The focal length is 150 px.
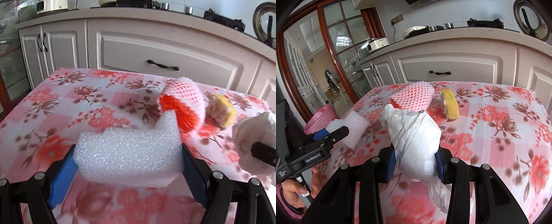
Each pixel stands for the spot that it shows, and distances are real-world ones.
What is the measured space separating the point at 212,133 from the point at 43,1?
130.4 centimetres

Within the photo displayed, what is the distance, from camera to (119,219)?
133 millimetres

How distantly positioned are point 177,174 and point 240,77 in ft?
1.692

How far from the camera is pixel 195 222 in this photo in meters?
0.132

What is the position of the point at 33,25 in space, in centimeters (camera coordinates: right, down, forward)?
(-65.8, -55.5, 61.6)

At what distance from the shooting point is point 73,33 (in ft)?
1.941

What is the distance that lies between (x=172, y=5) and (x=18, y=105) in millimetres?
1055

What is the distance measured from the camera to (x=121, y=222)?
0.427 ft

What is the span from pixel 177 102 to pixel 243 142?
0.119 m

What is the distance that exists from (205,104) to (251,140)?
212mm

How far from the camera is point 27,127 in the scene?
0.219 metres

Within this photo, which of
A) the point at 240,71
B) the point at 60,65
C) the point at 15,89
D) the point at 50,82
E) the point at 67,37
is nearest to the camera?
the point at 50,82

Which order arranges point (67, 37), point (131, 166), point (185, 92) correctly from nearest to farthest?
point (131, 166), point (185, 92), point (67, 37)

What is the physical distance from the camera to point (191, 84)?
10.59 inches

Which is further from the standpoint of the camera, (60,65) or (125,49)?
(60,65)

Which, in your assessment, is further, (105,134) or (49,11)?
(49,11)

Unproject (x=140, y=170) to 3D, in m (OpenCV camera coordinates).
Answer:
(0.002, 0.042, 0.100)

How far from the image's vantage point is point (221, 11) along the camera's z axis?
26.94 inches

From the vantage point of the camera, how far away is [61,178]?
0.242ft

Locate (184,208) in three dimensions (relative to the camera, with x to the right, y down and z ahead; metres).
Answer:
(0.061, 0.122, 0.148)

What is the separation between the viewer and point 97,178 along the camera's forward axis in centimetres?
10.4

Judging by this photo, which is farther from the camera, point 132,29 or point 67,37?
point 67,37

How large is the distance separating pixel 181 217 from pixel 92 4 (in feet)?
4.670
